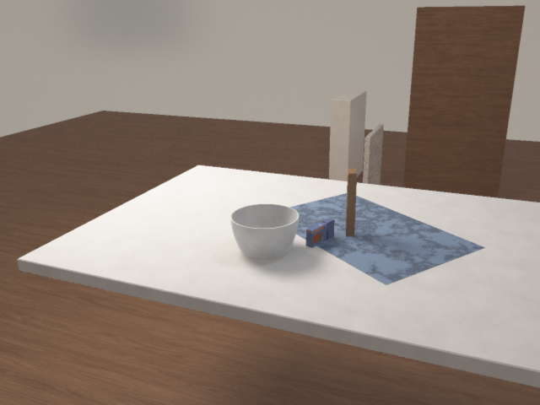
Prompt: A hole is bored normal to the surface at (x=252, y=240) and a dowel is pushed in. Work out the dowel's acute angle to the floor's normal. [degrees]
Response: about 79 deg

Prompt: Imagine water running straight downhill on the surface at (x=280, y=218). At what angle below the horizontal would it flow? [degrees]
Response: about 78 deg

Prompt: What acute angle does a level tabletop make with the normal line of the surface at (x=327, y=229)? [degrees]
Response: about 1 deg

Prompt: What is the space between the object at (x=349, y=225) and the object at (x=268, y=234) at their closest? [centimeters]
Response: about 11.9 cm

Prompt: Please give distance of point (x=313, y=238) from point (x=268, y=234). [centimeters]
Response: about 12.7 cm

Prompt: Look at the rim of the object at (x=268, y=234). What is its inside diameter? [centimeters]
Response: about 14.0 cm

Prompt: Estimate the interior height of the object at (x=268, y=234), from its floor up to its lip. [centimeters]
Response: about 7.4 cm

